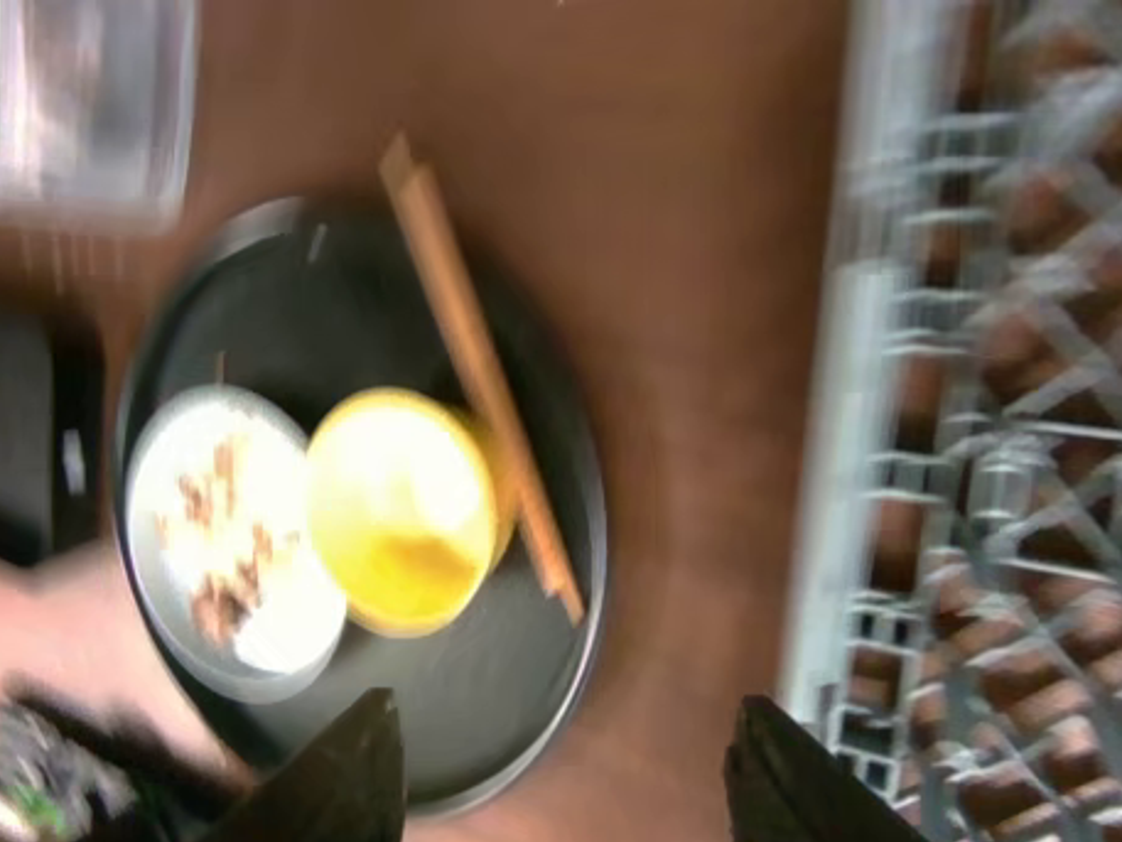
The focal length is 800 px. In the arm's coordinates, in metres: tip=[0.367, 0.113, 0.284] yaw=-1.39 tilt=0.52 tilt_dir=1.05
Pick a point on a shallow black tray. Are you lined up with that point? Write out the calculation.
Shallow black tray: at (303, 303)
Where the gripper would land: (823, 458)
Error right in the image ≈ -0.298 m
Error up in the image ≈ 0.077 m
Image right, in the arm's axes = (cos(yaw), sin(yaw)) = (cos(-1.39), sin(-1.39)) = (0.180, -0.984)
Image up, in the arm's axes = (-sin(yaw), cos(yaw)) = (0.984, 0.180)
Move = error right * image right + error up * image up = -0.298 * (0.180, -0.984) + 0.077 * (0.984, 0.180) = (0.022, 0.307) m
Target = tip + move = (0.367, 0.113) + (0.022, 0.307) = (0.389, 0.420) m
Length of the move = sqrt(0.022^2 + 0.307^2) = 0.308 m
Lined up (within 0.02 m)? 0.308 >= 0.02, so no
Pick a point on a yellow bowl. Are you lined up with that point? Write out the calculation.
Yellow bowl: at (411, 504)
Where the gripper would land: (823, 458)
Error right in the image ≈ -0.222 m
Error up in the image ≈ -0.038 m
Image right, in the arm's axes = (cos(yaw), sin(yaw)) = (cos(-1.39), sin(-1.39)) = (0.180, -0.984)
Image up, in the arm's axes = (-sin(yaw), cos(yaw)) = (0.984, 0.180)
Move = error right * image right + error up * image up = -0.222 * (0.180, -0.984) + (-0.038) * (0.984, 0.180) = (-0.077, 0.212) m
Target = tip + move = (0.367, 0.113) + (-0.077, 0.212) = (0.290, 0.325) m
Length of the move = sqrt((-0.077)^2 + 0.212^2) = 0.226 m
Lined up (within 0.02 m)? 0.226 >= 0.02, so no
